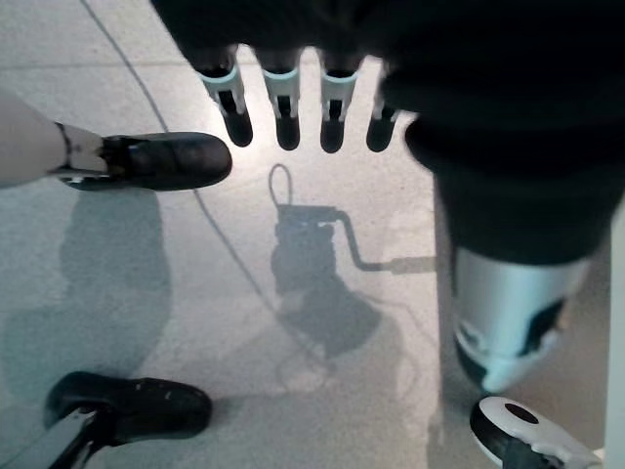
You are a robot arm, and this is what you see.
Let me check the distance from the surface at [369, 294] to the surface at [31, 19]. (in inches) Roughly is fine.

22 in

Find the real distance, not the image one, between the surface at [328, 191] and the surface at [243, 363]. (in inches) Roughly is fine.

11 in

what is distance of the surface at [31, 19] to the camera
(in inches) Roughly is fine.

15 in

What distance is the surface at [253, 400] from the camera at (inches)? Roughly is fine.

17 in

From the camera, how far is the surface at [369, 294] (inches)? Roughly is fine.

18 in

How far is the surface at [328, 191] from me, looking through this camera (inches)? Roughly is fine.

17 in

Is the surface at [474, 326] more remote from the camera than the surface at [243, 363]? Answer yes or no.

no

